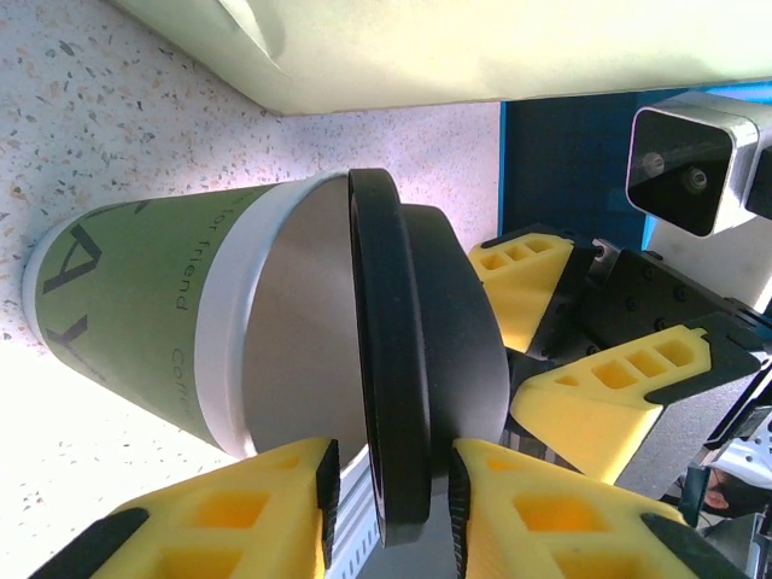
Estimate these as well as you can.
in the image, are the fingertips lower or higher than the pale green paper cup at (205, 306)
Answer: The fingertips are lower in the image.
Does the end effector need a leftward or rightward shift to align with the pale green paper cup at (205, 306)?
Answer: It's left for the pale green paper cup at (205, 306).
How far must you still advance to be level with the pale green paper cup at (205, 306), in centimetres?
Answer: 2 centimetres.
